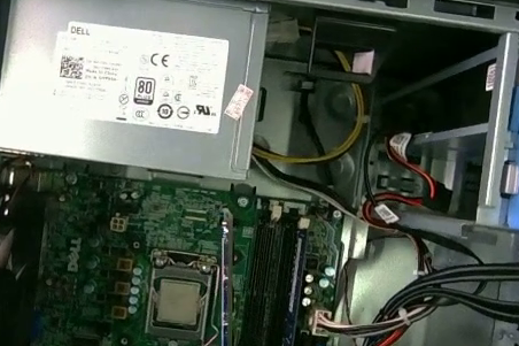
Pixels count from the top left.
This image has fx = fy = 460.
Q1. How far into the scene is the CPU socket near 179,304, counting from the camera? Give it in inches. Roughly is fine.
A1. Looks like 14 inches.

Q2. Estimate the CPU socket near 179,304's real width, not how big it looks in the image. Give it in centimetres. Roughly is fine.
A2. Roughly 5 centimetres.

